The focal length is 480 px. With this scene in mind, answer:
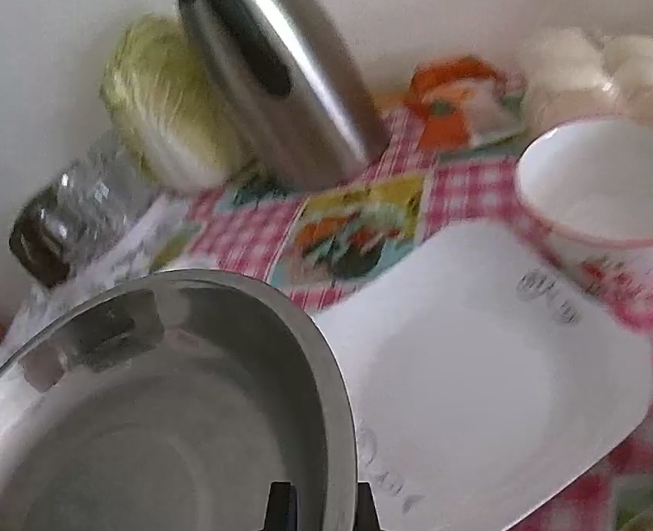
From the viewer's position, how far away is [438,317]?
271 mm

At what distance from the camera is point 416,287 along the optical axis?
0.281 m

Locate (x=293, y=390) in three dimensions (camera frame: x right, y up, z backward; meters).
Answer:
(-0.011, -0.039, -0.147)

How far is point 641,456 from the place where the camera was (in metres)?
0.173

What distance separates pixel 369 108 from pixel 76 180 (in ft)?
1.552

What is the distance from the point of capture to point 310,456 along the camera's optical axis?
0.135 meters

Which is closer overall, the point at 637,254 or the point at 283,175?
the point at 637,254

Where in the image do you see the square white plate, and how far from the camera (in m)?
[494, 400], 0.221 m

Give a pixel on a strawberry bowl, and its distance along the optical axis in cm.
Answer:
(615, 203), 26.8 cm

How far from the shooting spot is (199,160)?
488 millimetres

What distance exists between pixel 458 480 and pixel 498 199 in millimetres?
207

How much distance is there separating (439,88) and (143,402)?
353mm

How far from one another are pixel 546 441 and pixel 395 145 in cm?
32.4

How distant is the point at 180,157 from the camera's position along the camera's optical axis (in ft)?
1.576

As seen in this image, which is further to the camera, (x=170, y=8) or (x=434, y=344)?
(x=170, y=8)

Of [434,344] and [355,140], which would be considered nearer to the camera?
[434,344]

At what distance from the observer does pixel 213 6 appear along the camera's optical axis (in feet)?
0.960

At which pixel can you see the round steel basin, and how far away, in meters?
(130,447), 0.175 meters

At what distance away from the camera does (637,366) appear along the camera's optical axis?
0.177 metres

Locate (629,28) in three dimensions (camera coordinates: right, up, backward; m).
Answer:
(0.321, 0.281, -0.397)
